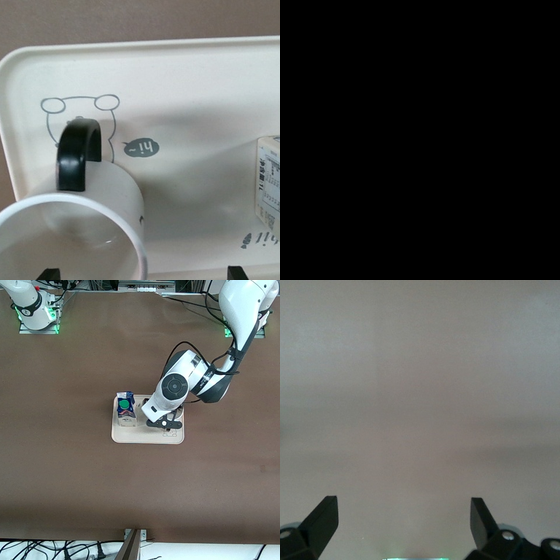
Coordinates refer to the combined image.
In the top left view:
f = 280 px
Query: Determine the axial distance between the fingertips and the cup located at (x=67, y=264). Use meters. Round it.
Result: 0.05 m
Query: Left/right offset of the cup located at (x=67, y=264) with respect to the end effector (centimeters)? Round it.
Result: 7 cm left
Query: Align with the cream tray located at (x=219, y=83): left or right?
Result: Right
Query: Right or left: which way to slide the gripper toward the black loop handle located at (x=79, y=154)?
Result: Left
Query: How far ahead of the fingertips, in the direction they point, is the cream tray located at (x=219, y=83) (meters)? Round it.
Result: 0.06 m
